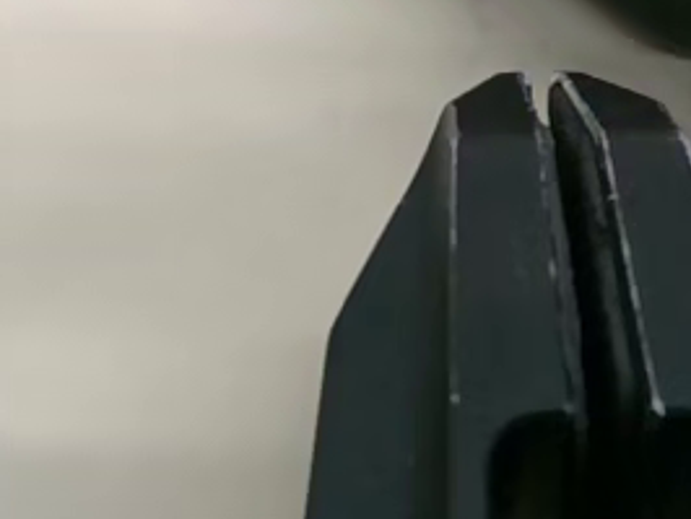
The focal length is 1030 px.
Q1. Of the two, the point at 658,131 and the point at 144,250, which one is farther back? Answer in a sentence.
A1. Of the pair the point at 658,131 and the point at 144,250, the one farther out is the point at 144,250.

Q2. camera distance: the point at 146,351 less than the point at 681,315?
A2. no

Q3. I'd like to know the distance between the point at 144,250 and the point at 658,131. (Unit: cm) Round it. Answer in a sentence.
A3. The distance from the point at 144,250 to the point at 658,131 is 7 centimetres.

Q4. How far back from the lens is the point at 611,260? (Unit: cm) Round it. Answer in a sentence.
A4. The estimated depth of the point at 611,260 from the camera is 6 centimetres.

